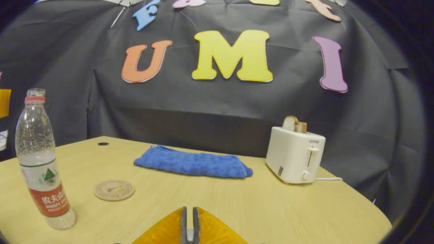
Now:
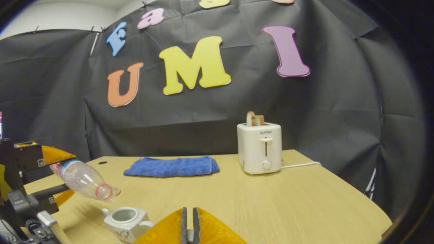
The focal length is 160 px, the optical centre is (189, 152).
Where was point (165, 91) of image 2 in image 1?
[194, 75]
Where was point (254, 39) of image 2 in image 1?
[300, 44]
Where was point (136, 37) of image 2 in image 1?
[168, 15]
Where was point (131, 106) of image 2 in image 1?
[148, 84]
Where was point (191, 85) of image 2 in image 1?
[226, 75]
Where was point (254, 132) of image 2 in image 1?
[303, 139]
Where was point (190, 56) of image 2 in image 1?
[231, 44]
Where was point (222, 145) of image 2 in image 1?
[247, 145]
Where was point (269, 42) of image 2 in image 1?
[316, 51]
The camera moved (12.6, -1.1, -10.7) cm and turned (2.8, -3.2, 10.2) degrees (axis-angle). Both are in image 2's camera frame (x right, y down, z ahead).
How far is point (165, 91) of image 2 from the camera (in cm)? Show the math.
Match in image 1: (194, 75)
Lens distortion: too large to triangulate
Estimated depth: about 84.0 cm
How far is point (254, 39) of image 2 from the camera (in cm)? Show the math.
Match in image 1: (300, 44)
Lens distortion: too large to triangulate
Estimated depth: about 54.8 cm
